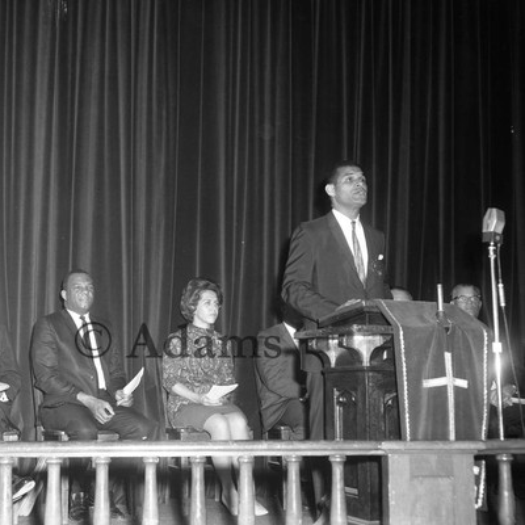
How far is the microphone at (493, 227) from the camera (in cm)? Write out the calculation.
Opposite edges: (495, 207), (492, 243)
Actual size parallel to the image plane ≈ 15.2 cm
Size in the image = √((495 − 492)² + (243 − 207)²) = 36 px
Focal length ≈ 820 px
Distance = focal length × actual size / size in the image = 820 × 15.2 / 36 = 346.2 cm
